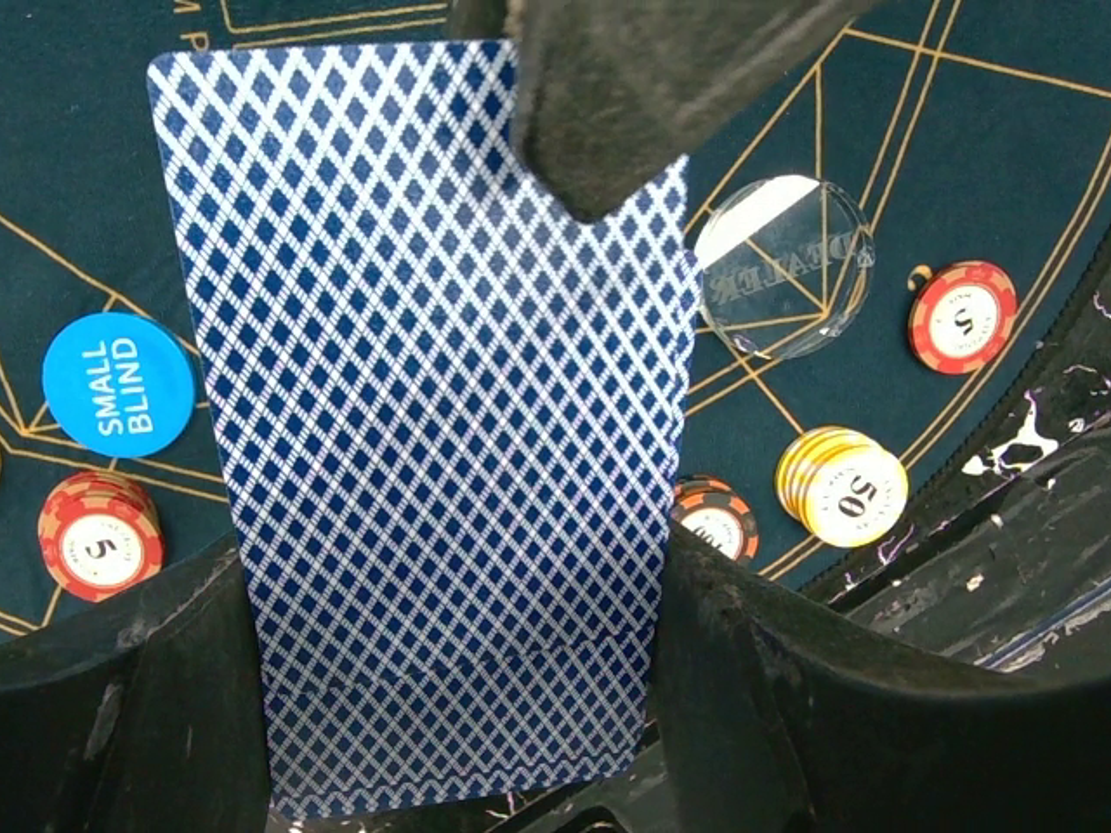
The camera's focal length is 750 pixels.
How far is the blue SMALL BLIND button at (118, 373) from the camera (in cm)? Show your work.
Actual span ≈ 4.9 cm
Edge pixels: (118, 313), (118, 457)
Span in pixels = 457 - 313 = 144 px
Depth = focal length · actual span / span in pixels = 750 · 4.9 / 144 = 25.5 cm
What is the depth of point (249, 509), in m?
0.104
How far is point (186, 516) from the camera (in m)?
0.271
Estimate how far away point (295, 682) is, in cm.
11.3
